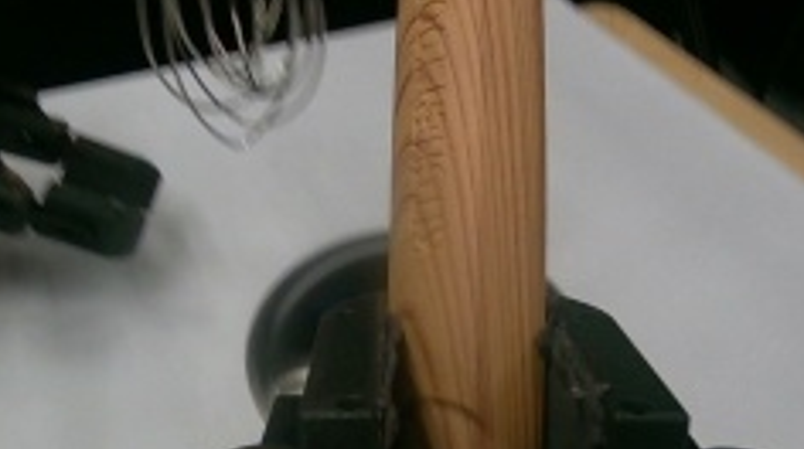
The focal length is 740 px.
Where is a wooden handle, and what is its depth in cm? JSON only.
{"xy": [465, 243], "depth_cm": 9.5}
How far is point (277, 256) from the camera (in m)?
0.36
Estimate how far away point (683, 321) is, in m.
0.34
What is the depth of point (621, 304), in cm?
34.5
